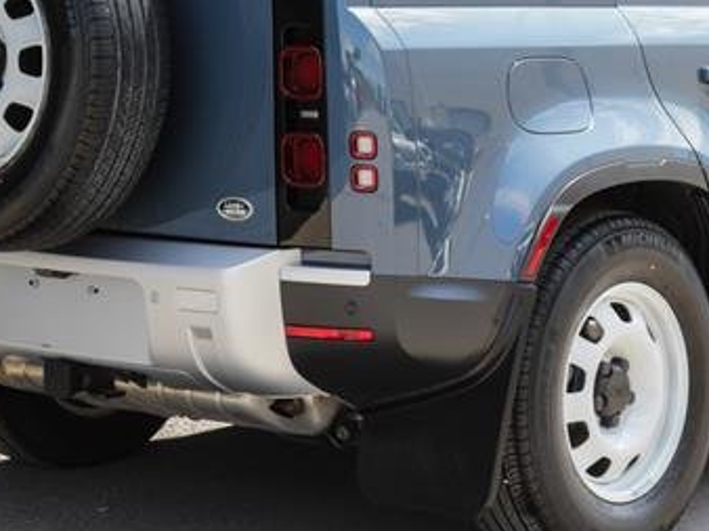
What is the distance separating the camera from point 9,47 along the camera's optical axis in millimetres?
5295

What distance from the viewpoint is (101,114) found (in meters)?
5.12

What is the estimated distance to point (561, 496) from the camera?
18.1ft

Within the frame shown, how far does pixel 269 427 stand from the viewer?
18.3 ft

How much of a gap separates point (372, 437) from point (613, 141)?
3.02ft

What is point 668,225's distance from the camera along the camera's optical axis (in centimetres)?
604

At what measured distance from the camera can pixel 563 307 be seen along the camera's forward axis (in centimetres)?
547

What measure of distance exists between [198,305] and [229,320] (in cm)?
9

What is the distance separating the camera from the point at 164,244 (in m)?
5.37

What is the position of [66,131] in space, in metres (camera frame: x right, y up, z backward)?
(-0.63, 0.30, -5.12)

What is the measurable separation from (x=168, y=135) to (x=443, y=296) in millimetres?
741

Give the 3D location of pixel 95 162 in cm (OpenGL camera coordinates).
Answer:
(-57, 23, -516)

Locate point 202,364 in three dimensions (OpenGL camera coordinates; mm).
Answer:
(-344, -222, -5308)

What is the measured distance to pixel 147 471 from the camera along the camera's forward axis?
22.5 feet

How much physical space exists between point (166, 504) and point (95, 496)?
0.23m

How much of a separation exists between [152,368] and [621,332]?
118 centimetres

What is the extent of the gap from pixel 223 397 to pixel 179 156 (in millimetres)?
586

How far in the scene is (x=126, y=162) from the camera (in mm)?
5218
